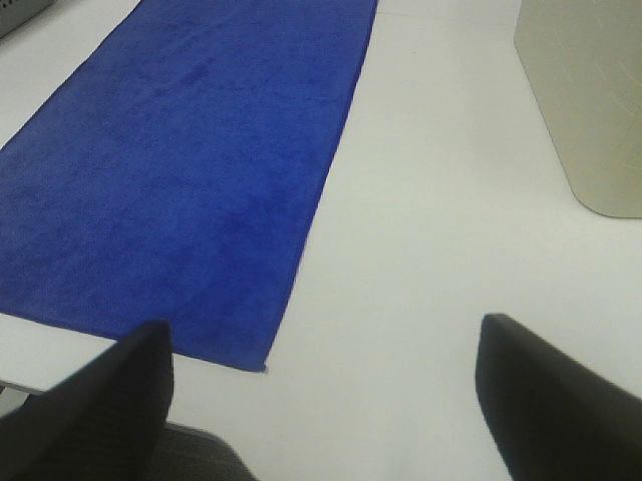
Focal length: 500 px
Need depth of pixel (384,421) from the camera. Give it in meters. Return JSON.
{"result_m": 0.341}
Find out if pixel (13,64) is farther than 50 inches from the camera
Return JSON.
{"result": false}
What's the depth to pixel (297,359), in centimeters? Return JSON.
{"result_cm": 36.8}
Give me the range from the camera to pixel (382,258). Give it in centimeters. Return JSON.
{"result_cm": 41.9}
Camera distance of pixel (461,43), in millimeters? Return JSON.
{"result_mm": 603}
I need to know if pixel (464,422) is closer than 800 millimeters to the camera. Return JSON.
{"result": true}
